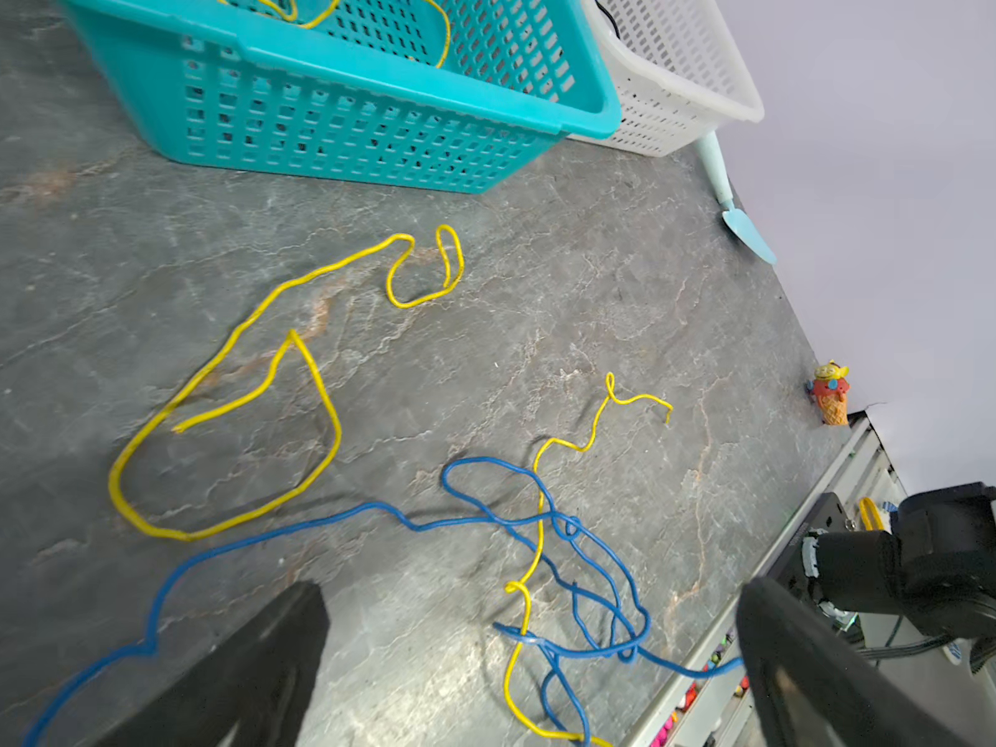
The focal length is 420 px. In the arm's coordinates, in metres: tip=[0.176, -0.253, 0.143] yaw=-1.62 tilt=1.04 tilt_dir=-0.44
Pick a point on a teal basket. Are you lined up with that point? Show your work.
Teal basket: pixel (248, 91)
Going straight down, the gripper lands at: (361, 601)
Offset right in the picture ≈ -0.090 m
Offset up in the picture ≈ 0.169 m
Picture right, in the arm's axes = (cos(yaw), sin(yaw)) = (cos(-1.62), sin(-1.62)) = (-0.049, -0.999)
Picture up, in the arm's axes = (-sin(yaw), cos(yaw)) = (0.999, -0.049)
Move = offset right × picture right + offset up × picture up = -0.090 × (-0.049, -0.999) + 0.169 × (0.999, -0.049) = (0.173, 0.082) m
Goal = tip + move = (0.176, -0.253) + (0.173, 0.082) = (0.349, -0.171) m
Distance to move = √(0.173² + 0.082²) = 0.191 m
Lined up (within 0.02 m)? 0.191 ≥ 0.02, so no
